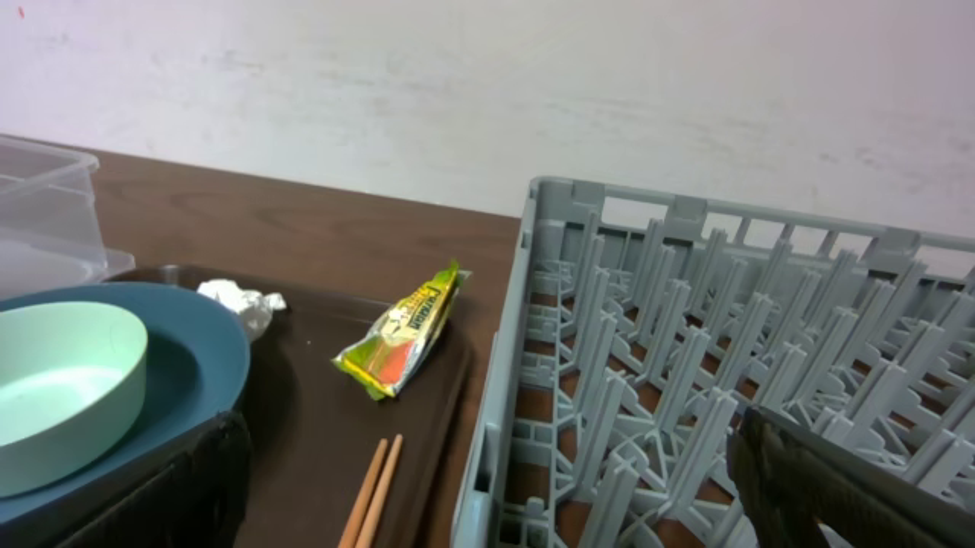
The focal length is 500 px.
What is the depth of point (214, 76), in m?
0.598
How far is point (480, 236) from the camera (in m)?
0.555
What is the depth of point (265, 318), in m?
0.349
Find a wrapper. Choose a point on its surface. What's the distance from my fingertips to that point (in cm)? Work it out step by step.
Where the fingertips would meet: at (482, 453), depth ≈ 9.5 cm
Wrapper: at (399, 331), depth ≈ 37.1 cm
Ahead = object depth - fingertip depth = 37.1 - 9.5 = 27.6 cm
Right of the fingertips ≈ -6.2 cm
Down from the fingertips ≈ 0.9 cm
Total distance = √(ahead² + right² + down²) = √(27.6² + (-6.2)² + 0.9²) = 28.3 cm
